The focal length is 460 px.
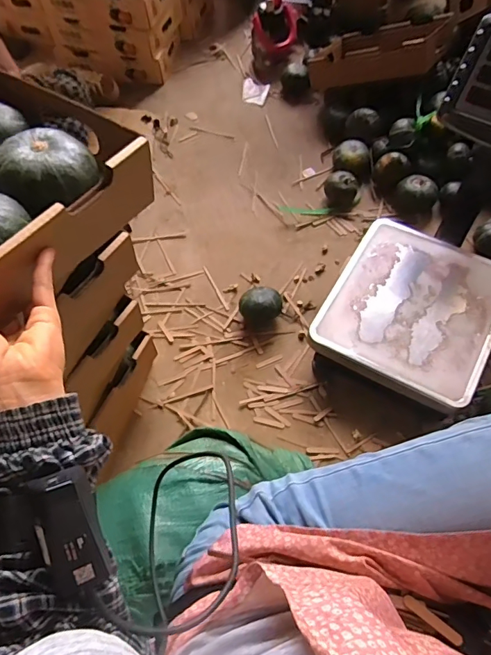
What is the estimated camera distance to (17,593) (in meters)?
0.249

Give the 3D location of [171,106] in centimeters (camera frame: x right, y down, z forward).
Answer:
(-19.7, -57.3, 125.6)

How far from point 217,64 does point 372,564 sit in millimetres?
1366

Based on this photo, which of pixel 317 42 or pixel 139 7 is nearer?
pixel 139 7

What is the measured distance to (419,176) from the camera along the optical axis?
40.67 inches

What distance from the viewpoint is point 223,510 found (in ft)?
1.710

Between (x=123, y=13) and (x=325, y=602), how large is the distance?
53.02 inches

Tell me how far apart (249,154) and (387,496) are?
3.133 ft

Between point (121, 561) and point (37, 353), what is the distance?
0.352m

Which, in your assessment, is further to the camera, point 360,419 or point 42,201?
point 360,419

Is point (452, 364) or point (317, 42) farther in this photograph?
point (317, 42)

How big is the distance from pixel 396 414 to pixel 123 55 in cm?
113.6

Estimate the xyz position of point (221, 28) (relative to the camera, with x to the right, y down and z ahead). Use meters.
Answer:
(-0.074, -0.876, 1.437)

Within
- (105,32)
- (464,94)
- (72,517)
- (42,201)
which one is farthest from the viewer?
(105,32)

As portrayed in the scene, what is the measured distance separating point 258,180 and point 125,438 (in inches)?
26.75

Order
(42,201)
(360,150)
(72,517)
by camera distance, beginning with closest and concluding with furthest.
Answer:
1. (72,517)
2. (42,201)
3. (360,150)

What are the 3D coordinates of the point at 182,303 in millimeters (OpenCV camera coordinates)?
(-133, -45, 963)

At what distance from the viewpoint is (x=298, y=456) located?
2.191ft

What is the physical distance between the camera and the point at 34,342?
30.2 centimetres

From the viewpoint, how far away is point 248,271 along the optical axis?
3.269 feet

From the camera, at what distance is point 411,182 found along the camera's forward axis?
1031 mm

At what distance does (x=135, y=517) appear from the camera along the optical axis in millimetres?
559

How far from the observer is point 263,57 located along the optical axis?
133.0cm
